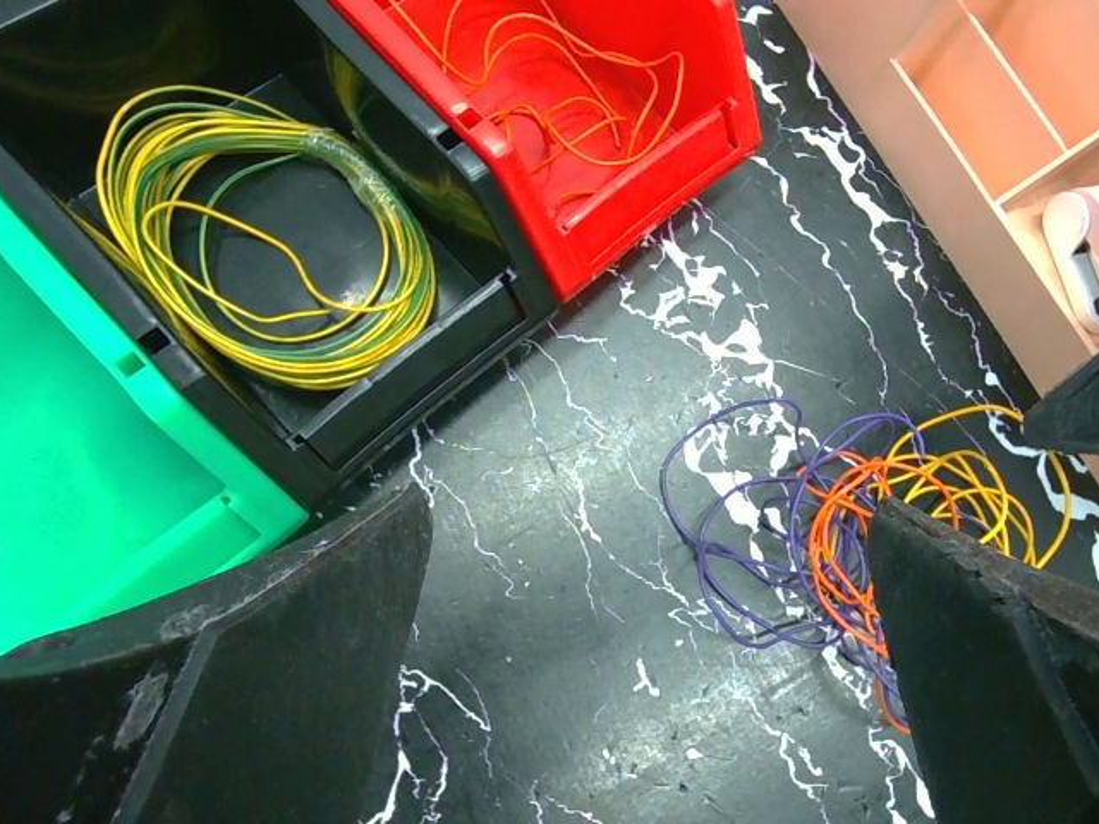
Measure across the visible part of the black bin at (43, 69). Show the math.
Actual size ≈ 11.9 cm
Opposite edges: (104, 304), (376, 55)
Size in the image = √((376 - 104)² + (304 - 55)²) = 369 px
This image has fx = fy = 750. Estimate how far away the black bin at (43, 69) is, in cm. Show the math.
Depth = focal length × actual size / size in the image = 750 × 11.9 / 369 = 24.2 cm
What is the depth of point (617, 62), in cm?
34.4
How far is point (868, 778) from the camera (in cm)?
30.2
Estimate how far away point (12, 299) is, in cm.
28.5
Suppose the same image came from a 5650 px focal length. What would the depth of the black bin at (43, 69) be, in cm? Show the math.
Depth = focal length × actual size / size in the image = 5650 × 11.9 / 369 = 182.2 cm
